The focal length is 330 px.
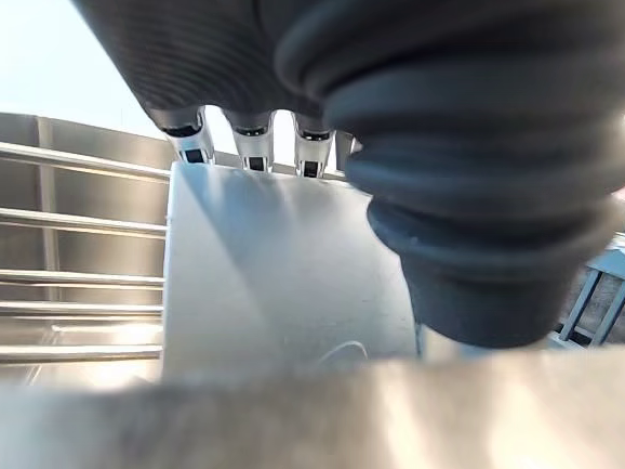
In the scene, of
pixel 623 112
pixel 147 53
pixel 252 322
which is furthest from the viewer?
pixel 252 322

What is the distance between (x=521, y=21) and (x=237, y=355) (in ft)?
0.284

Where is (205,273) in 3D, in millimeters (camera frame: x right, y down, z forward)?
(-30, 11, 93)

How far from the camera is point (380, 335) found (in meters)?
0.100

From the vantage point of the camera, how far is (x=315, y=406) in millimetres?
60

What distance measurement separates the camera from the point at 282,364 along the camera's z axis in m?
0.092

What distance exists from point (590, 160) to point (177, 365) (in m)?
0.081

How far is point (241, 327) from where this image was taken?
0.090 metres

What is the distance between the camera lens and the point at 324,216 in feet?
0.377

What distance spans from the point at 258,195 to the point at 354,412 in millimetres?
77

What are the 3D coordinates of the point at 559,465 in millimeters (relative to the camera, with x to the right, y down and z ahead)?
(51, 47, 64)

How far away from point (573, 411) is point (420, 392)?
0.110 feet

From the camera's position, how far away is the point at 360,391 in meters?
0.066

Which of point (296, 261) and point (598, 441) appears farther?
point (296, 261)

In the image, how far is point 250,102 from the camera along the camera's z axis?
0.085 m

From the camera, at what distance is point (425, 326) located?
71 mm

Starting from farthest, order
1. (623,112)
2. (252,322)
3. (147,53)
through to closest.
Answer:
(252,322) > (147,53) > (623,112)

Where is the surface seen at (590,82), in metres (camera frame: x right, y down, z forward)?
(0.033, -0.018, 0.037)

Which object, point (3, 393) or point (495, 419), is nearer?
point (3, 393)

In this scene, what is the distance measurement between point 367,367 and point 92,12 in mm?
79

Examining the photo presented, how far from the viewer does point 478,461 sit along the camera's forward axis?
0.211 feet

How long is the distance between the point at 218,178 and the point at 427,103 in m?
0.093
